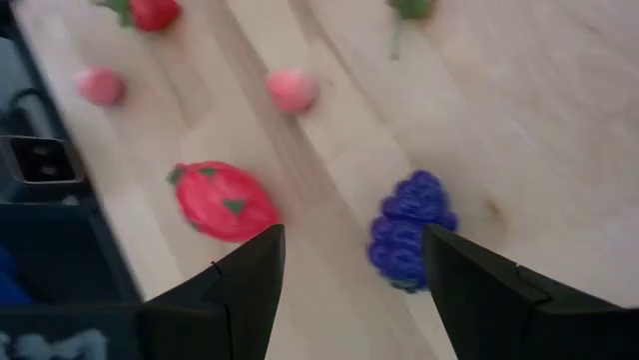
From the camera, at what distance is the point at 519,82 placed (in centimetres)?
18.2

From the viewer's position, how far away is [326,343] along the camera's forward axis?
21.6 cm

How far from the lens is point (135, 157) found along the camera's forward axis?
0.262 meters

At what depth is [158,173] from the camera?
0.256 meters

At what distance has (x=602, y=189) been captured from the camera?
17.1 cm

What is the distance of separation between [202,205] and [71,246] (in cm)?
18.8

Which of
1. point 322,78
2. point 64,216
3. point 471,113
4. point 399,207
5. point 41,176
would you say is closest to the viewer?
point 399,207

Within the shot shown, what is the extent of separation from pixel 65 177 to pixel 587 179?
1.171ft

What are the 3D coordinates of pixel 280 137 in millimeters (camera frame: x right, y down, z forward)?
(-28, -30, 225)

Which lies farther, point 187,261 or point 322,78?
point 187,261

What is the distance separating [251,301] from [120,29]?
0.291 metres

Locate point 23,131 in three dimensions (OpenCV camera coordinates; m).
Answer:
(-0.240, -0.040, 0.259)

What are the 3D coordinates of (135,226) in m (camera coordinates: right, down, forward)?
(-0.151, 0.037, 0.263)

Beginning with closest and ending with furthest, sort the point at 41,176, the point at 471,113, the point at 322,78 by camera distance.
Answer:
the point at 471,113, the point at 322,78, the point at 41,176

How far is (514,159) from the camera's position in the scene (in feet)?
0.601

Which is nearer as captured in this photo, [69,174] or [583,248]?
[583,248]

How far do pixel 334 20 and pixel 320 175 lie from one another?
4.04 inches

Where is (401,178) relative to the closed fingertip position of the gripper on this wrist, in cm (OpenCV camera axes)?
(4.0, -2.0, 9.2)

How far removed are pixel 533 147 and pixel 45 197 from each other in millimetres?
341

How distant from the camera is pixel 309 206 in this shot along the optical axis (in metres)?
0.219

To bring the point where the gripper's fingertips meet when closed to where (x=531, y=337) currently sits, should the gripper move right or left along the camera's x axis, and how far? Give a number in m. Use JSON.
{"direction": "right", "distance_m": 0.027}

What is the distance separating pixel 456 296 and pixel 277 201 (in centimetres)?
15.8

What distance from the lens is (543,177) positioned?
0.179m

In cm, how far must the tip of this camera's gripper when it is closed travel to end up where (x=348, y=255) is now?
10.7

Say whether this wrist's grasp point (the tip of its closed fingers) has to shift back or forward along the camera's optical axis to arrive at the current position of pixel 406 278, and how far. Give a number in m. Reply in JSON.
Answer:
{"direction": "forward", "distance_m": 0.047}

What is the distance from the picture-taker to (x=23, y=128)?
261 millimetres

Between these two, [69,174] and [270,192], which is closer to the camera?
[270,192]
